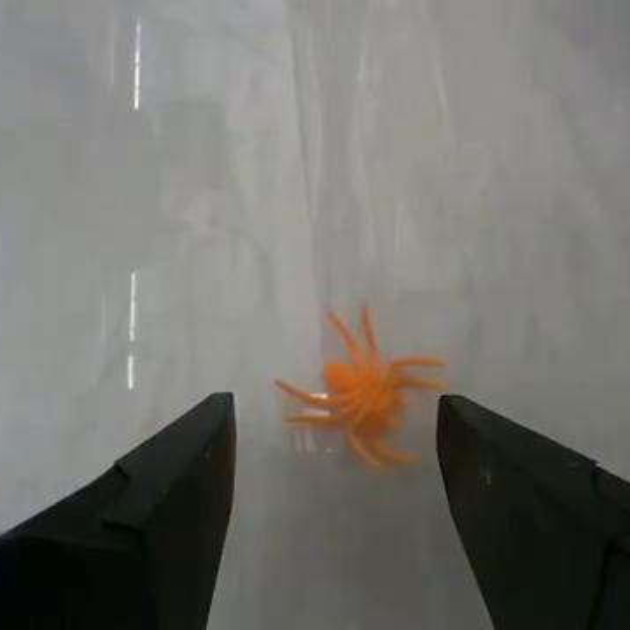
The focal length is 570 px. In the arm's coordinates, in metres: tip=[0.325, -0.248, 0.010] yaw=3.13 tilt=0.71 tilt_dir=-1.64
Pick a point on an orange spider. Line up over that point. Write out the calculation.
Orange spider: pixel (356, 389)
Going straight down, the gripper lands at: (332, 428)
Offset right in the image ≈ 0.006 m
Offset up in the image ≈ 0.008 m
Image right, in the arm's axes = (cos(yaw), sin(yaw)) = (cos(3.13), sin(3.13)) = (-1.000, 0.012)
Image up, in the arm's axes = (-sin(yaw), cos(yaw)) = (-0.012, -1.000)
Move = offset right · image right + offset up · image up = 0.006 · (-1.000, 0.012) + 0.008 · (-0.012, -1.000) = (-0.006, -0.008) m
New position = tip + move = (0.325, -0.248) + (-0.006, -0.008) = (0.319, -0.256) m
Distance to move = √((-0.006)² + (-0.008)²) = 0.010 m
Already lined up (within 0.02 m)? 0.010 < 0.02, so yes
